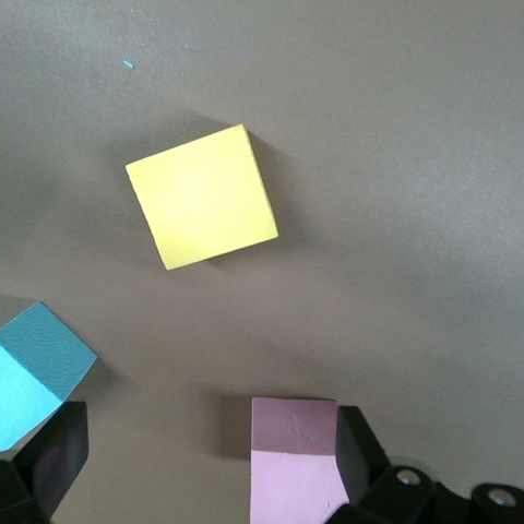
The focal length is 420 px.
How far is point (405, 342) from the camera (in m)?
0.297
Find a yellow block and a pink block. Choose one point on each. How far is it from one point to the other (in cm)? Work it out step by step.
Yellow block: at (200, 191), depth ≈ 21.7 cm
Pink block: at (297, 488), depth ≈ 26.6 cm
Offset in the image plane ≈ 18.8 cm
Depth offset = 26.6 − 21.7 = 4.9 cm
Total distance = √(offset in the image plane² + depth offset²) = √(18.8² + 4.9²) = 19.4 cm
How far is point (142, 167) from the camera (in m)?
0.216
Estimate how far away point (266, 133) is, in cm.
26.5
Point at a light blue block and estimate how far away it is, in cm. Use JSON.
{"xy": [28, 366], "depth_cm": 25.8}
